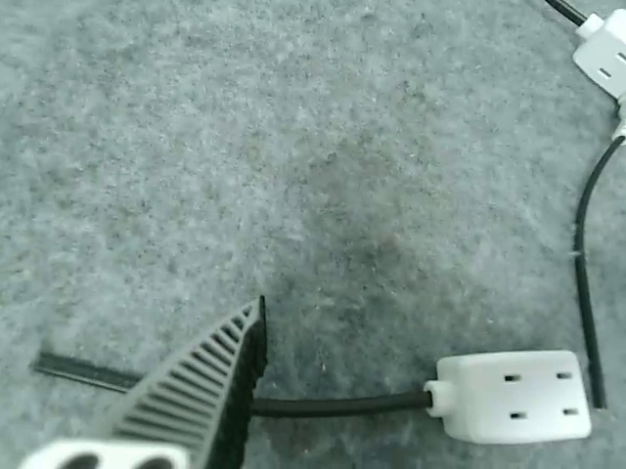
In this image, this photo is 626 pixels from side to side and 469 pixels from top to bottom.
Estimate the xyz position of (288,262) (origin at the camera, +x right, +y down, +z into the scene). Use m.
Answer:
(-0.009, 0.010, 0.164)

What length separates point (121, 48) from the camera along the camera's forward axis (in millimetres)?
175

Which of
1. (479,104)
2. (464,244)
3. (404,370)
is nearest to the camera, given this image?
(404,370)

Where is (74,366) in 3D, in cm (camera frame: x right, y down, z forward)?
(-7.3, 4.1, 13.7)

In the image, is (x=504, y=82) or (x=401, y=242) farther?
(x=504, y=82)

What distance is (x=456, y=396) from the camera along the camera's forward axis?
0.149 meters

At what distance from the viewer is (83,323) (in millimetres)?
142

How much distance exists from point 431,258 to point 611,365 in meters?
0.090

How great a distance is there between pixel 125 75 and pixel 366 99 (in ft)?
0.328

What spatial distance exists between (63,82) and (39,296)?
80 mm

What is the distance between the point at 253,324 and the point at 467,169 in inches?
5.17

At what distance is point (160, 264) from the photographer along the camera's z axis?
6.04 inches

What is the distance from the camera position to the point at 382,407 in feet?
0.493

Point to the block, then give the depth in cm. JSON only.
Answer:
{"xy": [514, 396], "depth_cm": 14.9}

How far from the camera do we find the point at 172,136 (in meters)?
0.169

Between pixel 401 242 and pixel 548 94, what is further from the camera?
pixel 548 94

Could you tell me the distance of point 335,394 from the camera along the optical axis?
153mm

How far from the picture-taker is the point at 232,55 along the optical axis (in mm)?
187
